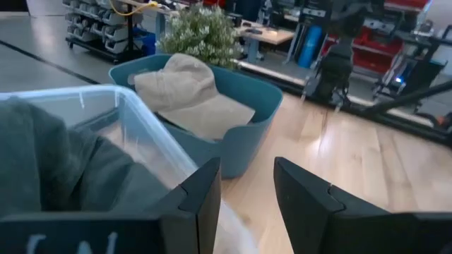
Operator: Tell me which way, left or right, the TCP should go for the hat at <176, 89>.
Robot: left
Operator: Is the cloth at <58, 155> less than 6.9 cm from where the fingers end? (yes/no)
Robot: no
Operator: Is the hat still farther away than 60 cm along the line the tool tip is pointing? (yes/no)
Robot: no
